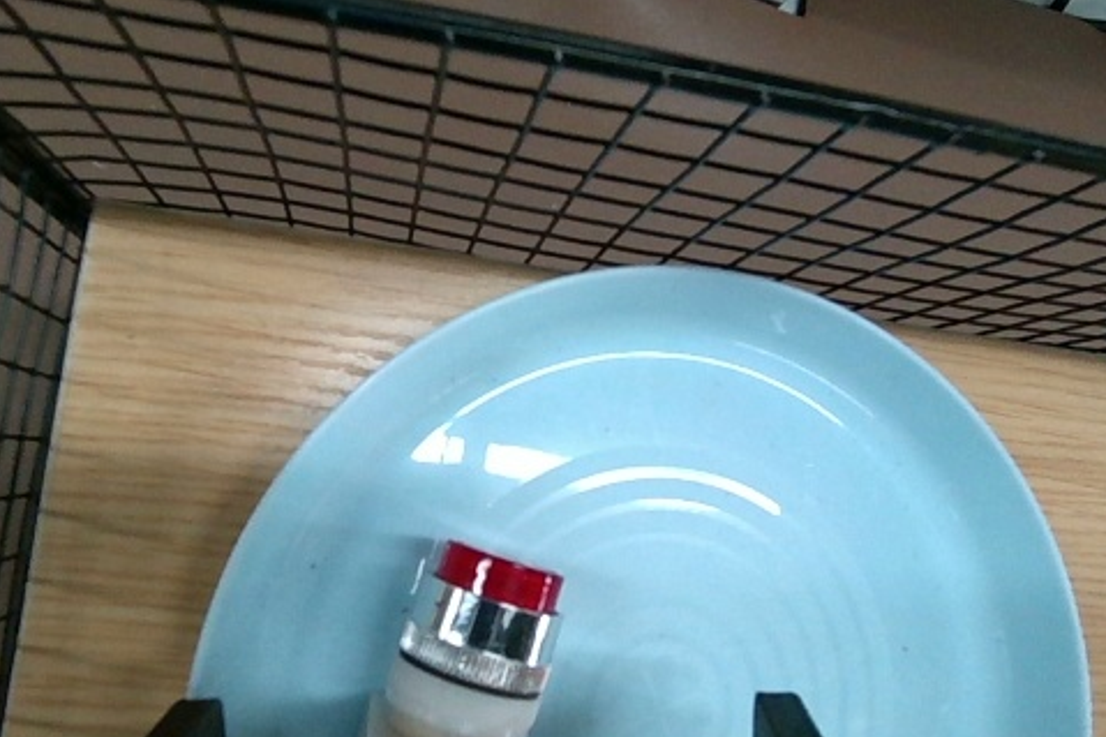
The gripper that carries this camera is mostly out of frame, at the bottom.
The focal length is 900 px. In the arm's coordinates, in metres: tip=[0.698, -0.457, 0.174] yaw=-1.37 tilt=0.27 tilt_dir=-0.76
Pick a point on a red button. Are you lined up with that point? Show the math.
Red button: pixel (460, 701)
Spot straight below the gripper: (493, 715)
Error right in the image: about -0.007 m
Error up in the image: about 0.006 m
Image right, in the arm's axes = (cos(yaw), sin(yaw)) = (cos(-1.37), sin(-1.37)) = (0.199, -0.980)
Image up, in the arm's axes = (-sin(yaw), cos(yaw)) = (0.980, 0.199)
Move = error right * image right + error up * image up = -0.007 * (0.199, -0.980) + 0.006 * (0.980, 0.199) = (0.004, 0.008) m
Goal = tip + move = (0.698, -0.457) + (0.004, 0.008) = (0.702, -0.449) m
Distance to move = sqrt(0.004^2 + 0.008^2) = 0.009 m
Lined up (within 0.02 m)? 0.009 < 0.02, so yes
